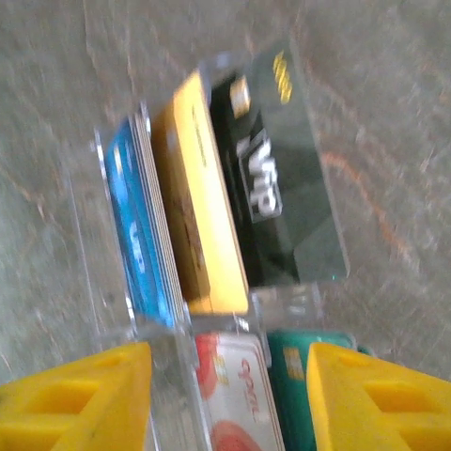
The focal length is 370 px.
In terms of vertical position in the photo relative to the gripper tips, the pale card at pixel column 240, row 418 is further down.
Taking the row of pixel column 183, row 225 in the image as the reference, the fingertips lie below it.
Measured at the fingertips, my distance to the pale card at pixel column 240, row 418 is 6 centimetres.
